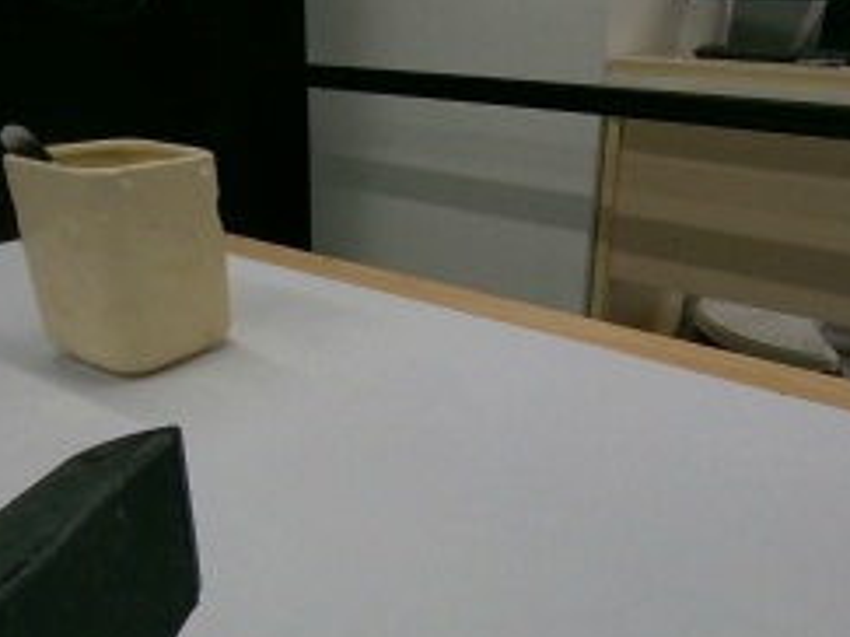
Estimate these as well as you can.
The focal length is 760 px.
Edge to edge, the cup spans 10 cm.
